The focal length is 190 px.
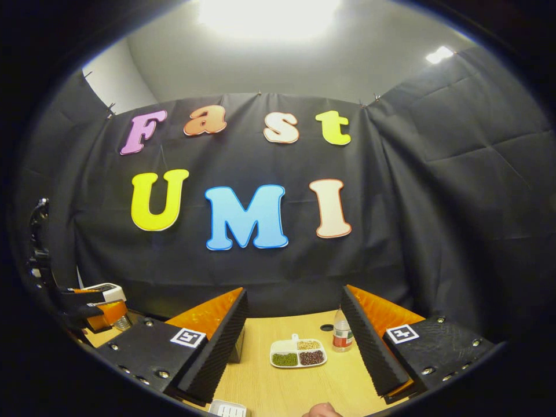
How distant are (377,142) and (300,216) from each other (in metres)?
0.671

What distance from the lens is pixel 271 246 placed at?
0.738 meters

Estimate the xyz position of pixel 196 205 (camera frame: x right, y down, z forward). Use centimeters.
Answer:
(-35.3, -1.4, 74.9)

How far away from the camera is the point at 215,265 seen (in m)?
0.708

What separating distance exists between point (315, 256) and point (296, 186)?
35.2 cm

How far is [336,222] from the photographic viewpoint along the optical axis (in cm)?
77.5

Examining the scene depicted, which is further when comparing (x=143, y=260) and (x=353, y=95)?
(x=353, y=95)

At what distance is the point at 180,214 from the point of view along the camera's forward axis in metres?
0.735

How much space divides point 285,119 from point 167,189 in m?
0.713

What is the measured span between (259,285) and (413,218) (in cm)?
74.1

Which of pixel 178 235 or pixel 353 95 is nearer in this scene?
pixel 178 235

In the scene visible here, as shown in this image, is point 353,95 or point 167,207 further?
point 353,95

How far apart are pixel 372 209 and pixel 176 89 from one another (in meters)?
2.315

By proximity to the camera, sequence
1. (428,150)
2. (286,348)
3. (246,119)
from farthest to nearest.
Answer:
(246,119) → (428,150) → (286,348)

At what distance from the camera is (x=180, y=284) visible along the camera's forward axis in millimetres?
673

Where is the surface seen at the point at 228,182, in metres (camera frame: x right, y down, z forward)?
(-0.215, -0.126, 0.779)

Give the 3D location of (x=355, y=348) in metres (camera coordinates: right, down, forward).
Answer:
(0.209, 0.452, 0.351)

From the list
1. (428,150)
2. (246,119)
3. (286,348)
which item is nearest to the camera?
(286,348)

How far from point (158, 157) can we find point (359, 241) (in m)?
1.065

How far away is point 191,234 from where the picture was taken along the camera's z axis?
0.725 m

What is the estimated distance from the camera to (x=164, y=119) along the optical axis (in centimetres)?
79.9

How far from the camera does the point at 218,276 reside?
69.8 cm

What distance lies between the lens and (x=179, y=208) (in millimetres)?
734
